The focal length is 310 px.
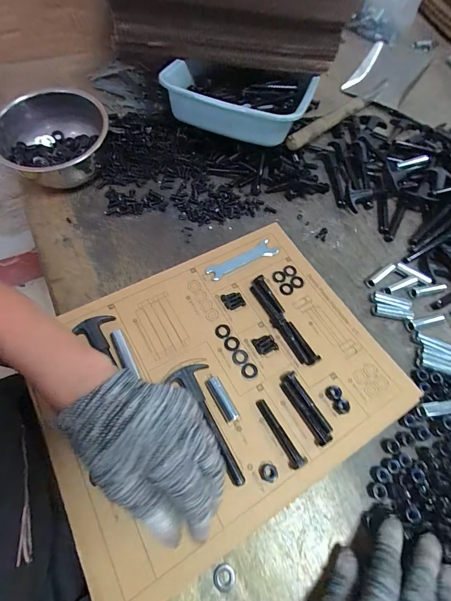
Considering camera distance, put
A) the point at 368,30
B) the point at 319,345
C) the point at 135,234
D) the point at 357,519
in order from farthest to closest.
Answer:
the point at 368,30 > the point at 135,234 > the point at 319,345 > the point at 357,519

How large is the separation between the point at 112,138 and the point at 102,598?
615 millimetres

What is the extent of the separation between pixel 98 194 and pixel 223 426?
15.88 inches

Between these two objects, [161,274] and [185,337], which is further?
[161,274]

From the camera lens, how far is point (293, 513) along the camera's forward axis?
1.021 feet

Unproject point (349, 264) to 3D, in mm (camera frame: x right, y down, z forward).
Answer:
(191, -56, 474)

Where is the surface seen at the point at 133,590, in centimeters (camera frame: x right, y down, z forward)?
(-7.8, 24.5, 25.8)

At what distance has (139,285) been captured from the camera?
402 millimetres

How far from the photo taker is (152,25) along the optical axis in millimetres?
466

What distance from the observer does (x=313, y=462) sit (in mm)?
321

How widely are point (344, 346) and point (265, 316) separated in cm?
10.7

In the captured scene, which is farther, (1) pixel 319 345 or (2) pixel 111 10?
(2) pixel 111 10

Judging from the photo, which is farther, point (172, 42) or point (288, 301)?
point (172, 42)

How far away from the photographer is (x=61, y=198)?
48.5 centimetres

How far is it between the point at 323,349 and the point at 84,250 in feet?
1.175

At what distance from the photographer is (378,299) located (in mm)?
437

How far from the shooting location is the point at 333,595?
0.862 ft

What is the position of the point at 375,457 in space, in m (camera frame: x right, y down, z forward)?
(0.168, 0.176, 0.342)

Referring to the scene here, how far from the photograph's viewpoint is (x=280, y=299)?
1.365ft

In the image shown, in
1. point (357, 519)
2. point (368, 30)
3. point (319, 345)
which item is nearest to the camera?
point (357, 519)

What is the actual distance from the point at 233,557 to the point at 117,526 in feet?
0.371

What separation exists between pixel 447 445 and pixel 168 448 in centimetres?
32.7

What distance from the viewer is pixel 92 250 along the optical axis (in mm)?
443
